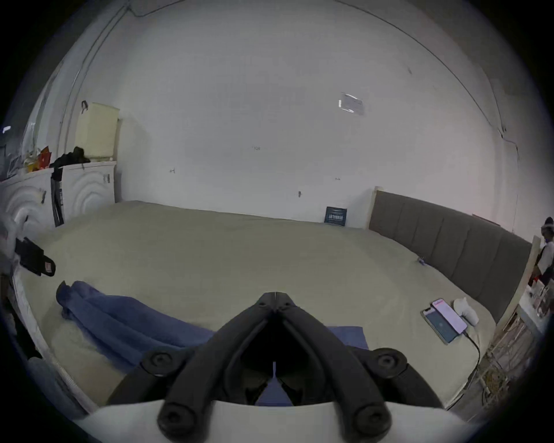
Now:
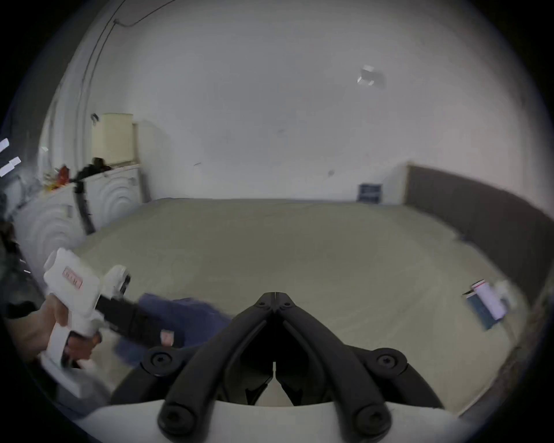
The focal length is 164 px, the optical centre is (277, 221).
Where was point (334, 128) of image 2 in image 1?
[308, 151]
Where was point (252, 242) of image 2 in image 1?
[217, 253]
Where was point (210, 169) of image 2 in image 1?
[184, 177]
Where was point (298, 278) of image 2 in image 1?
[259, 290]
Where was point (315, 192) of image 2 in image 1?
[283, 211]
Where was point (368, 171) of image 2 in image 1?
[336, 194]
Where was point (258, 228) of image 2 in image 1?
[225, 241]
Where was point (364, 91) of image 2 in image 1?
[342, 119]
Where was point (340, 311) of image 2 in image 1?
hidden
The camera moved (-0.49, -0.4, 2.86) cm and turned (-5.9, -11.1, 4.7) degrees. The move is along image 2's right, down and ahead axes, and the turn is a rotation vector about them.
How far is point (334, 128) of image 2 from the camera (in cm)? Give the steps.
Match in image 1: (308, 151)
Lens distortion: too large to triangulate
Depth by eye ≈ 94.1 cm
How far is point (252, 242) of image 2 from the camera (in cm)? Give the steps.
Match in image 1: (217, 253)
Lens distortion: small
With the camera's turn undone = (217, 253) rotated by (5.9, 11.1, -4.7) degrees = (254, 238)
Disparity in y = 238 - 242 = -4 px, too small to triangulate
Depth by eye ≈ 55.4 cm
